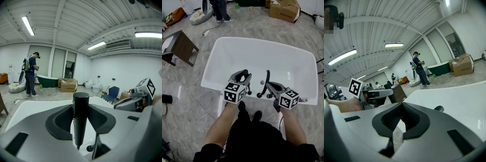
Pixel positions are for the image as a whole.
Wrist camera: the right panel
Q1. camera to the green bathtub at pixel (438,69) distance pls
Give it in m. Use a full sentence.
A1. The green bathtub at pixel (438,69) sits 2.18 metres from the camera.

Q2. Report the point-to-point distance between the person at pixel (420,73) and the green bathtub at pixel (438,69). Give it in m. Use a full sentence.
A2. The distance from the person at pixel (420,73) to the green bathtub at pixel (438,69) is 1.20 metres.

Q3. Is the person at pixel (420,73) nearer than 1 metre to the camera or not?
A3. No

